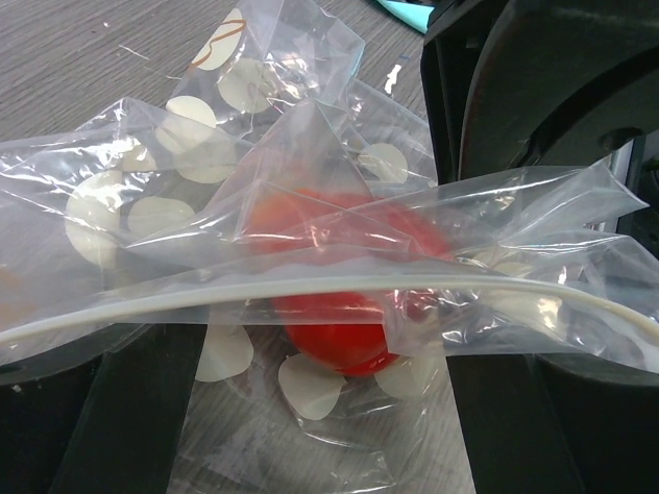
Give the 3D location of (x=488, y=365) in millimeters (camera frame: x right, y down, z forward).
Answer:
(41, 30, 104)

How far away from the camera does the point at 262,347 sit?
0.521 feet

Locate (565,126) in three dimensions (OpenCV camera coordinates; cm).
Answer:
(5.5, -2.8, 9.5)

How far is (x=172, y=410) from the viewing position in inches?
4.51

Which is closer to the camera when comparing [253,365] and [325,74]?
[253,365]

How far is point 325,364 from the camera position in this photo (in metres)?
0.142

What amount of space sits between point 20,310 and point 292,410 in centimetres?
10.5

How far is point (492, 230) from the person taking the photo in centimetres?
12.6

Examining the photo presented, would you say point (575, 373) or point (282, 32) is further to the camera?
point (282, 32)

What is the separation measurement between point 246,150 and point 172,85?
5.5cm

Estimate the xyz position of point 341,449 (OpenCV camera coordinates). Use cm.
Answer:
(0.4, 7.4, 14.8)

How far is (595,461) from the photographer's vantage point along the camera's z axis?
0.213 ft

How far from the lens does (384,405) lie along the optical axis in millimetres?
160

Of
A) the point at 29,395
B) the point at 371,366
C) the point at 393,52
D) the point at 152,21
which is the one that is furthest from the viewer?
the point at 393,52

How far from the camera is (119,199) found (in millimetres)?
179

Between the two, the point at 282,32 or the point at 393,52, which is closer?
the point at 282,32

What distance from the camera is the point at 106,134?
0.187 m

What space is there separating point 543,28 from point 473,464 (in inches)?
4.23

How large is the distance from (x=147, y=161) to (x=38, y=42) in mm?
88

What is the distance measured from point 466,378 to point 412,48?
9.39 inches

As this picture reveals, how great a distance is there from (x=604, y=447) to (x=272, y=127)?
185 millimetres

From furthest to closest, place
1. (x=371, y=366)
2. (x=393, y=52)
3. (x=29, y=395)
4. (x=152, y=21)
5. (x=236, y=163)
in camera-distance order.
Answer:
(x=393, y=52) > (x=152, y=21) > (x=236, y=163) > (x=371, y=366) > (x=29, y=395)

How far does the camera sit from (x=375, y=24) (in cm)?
28.3
